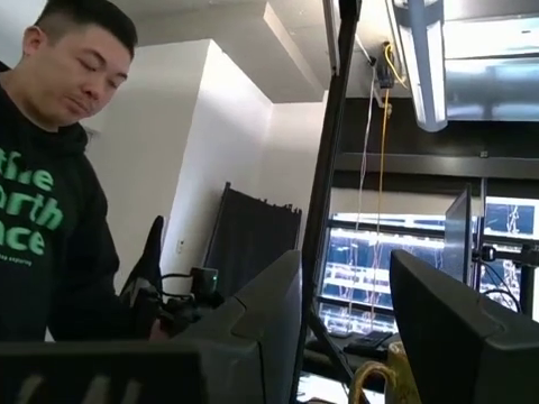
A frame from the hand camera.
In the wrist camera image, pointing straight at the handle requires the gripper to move down.
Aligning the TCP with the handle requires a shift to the right.
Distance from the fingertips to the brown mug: 11 inches.
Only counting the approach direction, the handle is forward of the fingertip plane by 7 inches.
